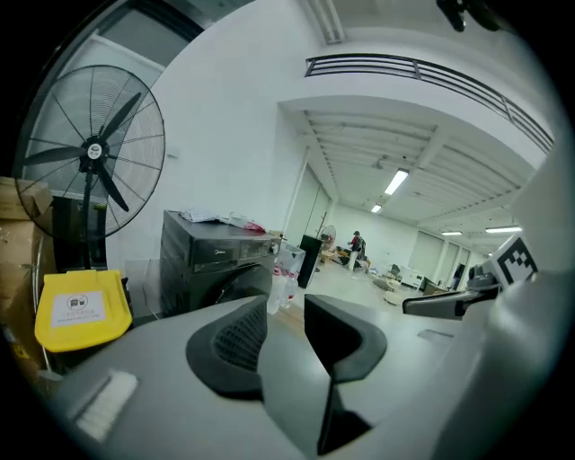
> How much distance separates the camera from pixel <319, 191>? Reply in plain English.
403 cm from the camera.
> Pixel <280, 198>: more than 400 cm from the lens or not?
No.
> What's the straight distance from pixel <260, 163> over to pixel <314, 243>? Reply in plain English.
~166 cm
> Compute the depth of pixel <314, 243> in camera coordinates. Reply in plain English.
I'd say 250 cm.
